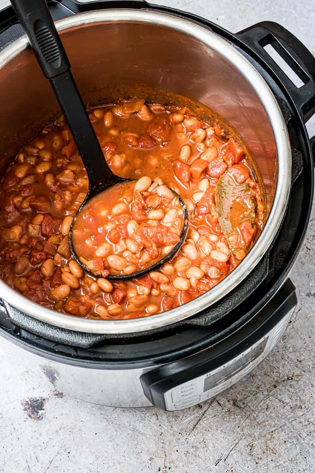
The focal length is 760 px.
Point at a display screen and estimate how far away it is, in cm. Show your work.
Pixel: (234, 366)
Edge pixels: (203, 388), (267, 338)
Span in the image = sqrt((267 - 203)^2 + (388 - 338)^2) = 81 px
Actual span: about 6.5 cm
Depth = focal length * actual span / span in the image = 760 * 6.5 / 81 = 61.0 cm
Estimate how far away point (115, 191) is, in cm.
69.3
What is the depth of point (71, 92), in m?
0.62
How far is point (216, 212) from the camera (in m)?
0.68
